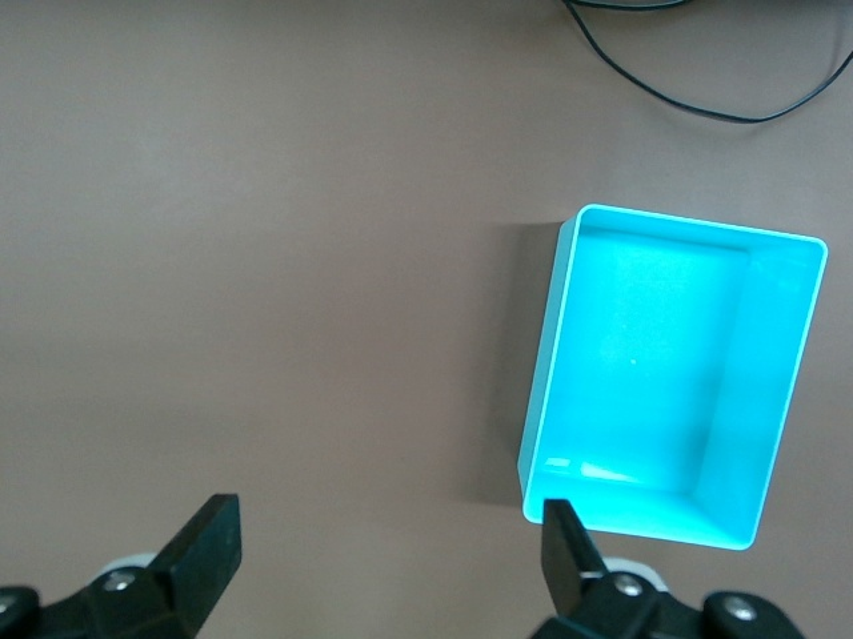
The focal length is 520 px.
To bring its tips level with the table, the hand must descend 43.4 centimeters.
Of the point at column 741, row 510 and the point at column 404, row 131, the point at column 404, row 131 is lower.
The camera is 58.8 centimeters above the table.
